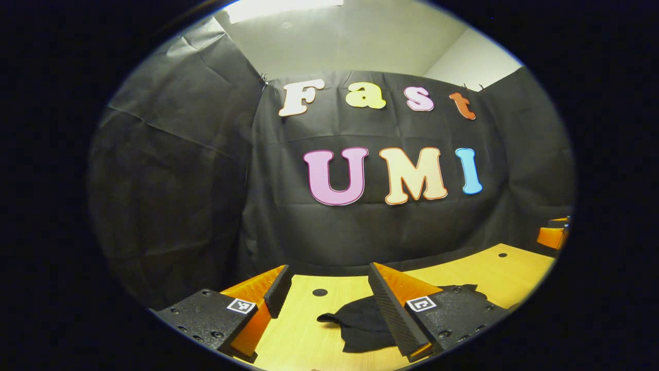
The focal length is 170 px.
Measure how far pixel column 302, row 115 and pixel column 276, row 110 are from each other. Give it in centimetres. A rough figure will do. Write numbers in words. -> nineteen centimetres
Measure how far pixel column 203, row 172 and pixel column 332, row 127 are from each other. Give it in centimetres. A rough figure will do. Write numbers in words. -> sixty-three centimetres
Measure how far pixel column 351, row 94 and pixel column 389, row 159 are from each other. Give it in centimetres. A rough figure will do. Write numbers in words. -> forty-eight centimetres
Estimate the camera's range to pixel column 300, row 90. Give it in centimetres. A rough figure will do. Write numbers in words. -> eighty-three centimetres
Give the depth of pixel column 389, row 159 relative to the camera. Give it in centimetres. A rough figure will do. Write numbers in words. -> seventy-one centimetres
